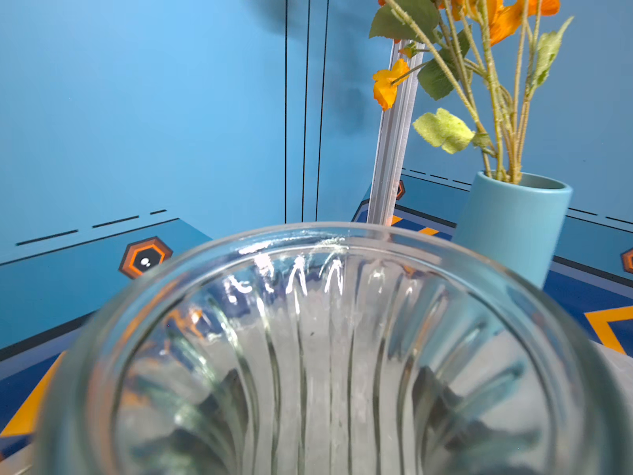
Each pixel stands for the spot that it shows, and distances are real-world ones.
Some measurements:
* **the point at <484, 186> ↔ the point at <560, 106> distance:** 297 millimeters
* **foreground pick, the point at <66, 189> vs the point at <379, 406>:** the point at <379, 406>
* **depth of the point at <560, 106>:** 370 millimeters
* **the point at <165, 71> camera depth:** 241 millimeters
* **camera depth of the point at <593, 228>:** 382 millimeters
